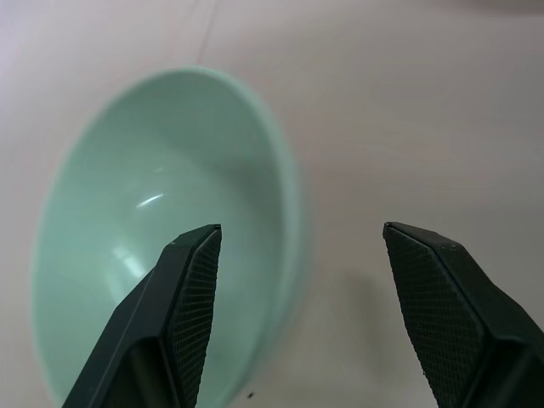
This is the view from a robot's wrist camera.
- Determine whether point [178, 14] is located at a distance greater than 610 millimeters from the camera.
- Nope
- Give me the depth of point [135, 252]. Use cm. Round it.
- It's 18 centimeters away.
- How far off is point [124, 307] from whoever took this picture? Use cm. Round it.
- Estimated at 7 centimeters.
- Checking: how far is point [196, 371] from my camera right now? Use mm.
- Estimated at 75 millimeters.
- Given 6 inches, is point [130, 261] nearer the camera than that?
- Nope
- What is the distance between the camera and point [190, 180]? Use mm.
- About 177 millimeters.
